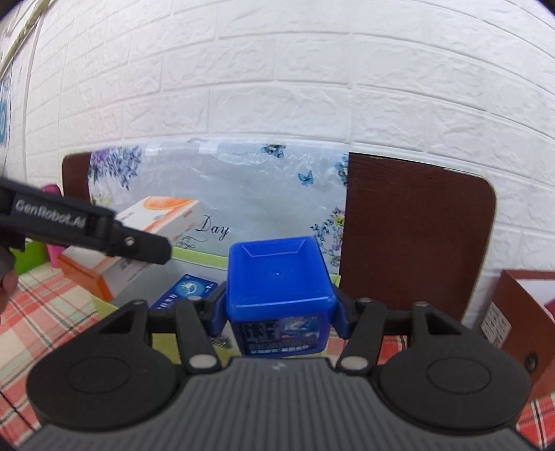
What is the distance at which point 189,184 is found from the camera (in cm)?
35.5

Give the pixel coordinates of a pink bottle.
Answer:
(52, 253)

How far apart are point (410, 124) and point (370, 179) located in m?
0.094

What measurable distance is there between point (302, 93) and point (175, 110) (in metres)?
0.201

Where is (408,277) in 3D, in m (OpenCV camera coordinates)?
(0.173, 0.070, 0.306)

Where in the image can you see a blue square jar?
(278,281)

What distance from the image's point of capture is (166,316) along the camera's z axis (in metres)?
0.084

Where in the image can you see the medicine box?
(160, 219)

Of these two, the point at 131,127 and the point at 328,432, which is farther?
the point at 131,127

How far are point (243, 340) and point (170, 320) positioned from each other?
0.039m

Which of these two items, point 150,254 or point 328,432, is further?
point 150,254

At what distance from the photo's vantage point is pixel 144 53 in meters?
0.340

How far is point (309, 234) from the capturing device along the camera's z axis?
327 mm

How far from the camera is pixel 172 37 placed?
0.320 metres

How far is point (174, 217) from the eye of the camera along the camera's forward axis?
186mm

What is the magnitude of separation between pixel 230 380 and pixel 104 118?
0.545 meters

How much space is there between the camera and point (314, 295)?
106mm

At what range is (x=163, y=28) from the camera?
0.318 meters

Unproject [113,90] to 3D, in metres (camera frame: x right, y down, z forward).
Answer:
(-0.319, -0.261, 0.377)
